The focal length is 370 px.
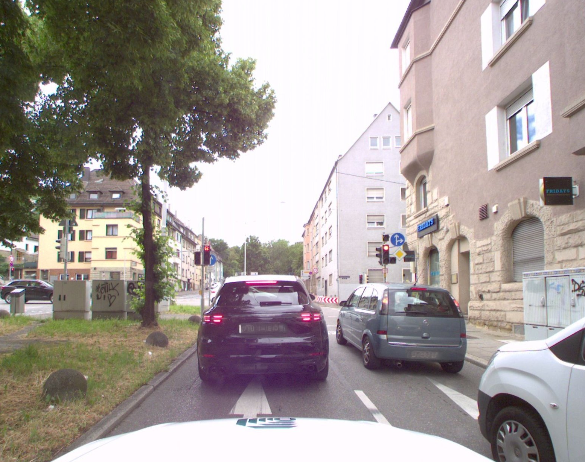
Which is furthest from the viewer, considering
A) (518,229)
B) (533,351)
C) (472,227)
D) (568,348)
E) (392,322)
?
(472,227)

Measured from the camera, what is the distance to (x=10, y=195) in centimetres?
880

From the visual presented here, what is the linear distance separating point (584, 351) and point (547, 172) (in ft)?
29.0

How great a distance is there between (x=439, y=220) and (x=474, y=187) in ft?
8.77

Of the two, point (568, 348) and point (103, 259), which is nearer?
point (568, 348)

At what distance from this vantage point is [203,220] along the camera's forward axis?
1576 cm

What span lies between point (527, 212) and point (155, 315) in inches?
409

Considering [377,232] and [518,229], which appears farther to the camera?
[377,232]

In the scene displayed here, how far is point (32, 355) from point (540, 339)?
653 centimetres

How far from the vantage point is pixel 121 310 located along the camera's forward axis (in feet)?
39.0

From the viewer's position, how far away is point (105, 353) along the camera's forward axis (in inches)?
243

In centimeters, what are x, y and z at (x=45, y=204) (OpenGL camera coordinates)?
(-686, 74, -972)

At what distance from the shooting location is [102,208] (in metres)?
49.4

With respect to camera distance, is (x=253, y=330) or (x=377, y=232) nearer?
(x=253, y=330)

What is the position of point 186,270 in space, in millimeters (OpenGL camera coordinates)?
(-22843, -8372, -75836)

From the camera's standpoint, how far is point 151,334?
7.50 meters

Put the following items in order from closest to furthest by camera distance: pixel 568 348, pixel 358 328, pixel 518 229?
pixel 568 348
pixel 358 328
pixel 518 229

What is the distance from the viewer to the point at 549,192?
879 centimetres

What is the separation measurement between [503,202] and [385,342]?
288 inches

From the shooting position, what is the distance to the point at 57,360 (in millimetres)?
5251

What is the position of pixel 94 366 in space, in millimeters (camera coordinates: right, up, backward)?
(-3179, -2118, -5351)

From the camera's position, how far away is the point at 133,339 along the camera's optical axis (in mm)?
7767

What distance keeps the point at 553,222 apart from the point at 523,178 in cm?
172
